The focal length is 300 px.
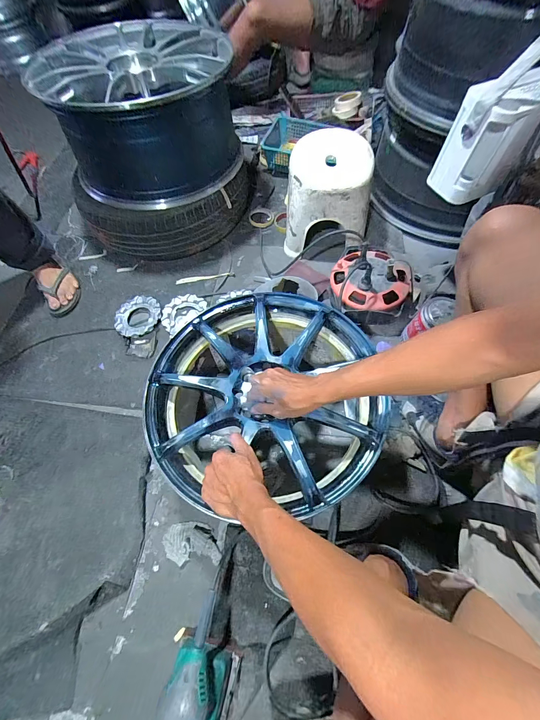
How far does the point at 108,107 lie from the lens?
638 mm

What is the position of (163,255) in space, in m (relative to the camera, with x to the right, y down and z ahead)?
(-0.334, -0.326, 0.942)

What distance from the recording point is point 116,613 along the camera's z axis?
568 mm

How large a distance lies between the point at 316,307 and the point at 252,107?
3.707 feet

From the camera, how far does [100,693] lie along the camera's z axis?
1.706ft

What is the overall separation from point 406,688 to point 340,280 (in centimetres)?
81.6

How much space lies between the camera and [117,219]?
0.830m

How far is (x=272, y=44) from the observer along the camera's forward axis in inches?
40.12

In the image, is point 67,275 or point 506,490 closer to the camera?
point 506,490

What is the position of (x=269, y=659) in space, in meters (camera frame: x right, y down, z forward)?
(-0.001, 0.521, 0.525)

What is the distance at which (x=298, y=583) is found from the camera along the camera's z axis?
25.9 cm

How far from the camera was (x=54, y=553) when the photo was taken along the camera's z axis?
2.027 ft

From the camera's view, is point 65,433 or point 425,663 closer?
point 425,663

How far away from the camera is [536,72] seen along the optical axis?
498 millimetres

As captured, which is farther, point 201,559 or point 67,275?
point 67,275

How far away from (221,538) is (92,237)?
3.270 ft

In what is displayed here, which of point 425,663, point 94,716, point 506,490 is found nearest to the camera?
point 425,663

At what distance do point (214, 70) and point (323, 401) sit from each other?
0.786 meters

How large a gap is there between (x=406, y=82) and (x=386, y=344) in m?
0.604

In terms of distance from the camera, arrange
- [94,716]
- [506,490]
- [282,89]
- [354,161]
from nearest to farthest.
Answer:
[506,490]
[94,716]
[354,161]
[282,89]

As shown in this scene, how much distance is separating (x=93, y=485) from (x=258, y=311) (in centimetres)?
53.1

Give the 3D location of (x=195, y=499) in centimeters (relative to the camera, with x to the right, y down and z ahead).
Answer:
(-11.6, 21.8, 47.0)

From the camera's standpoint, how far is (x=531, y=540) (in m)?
0.312
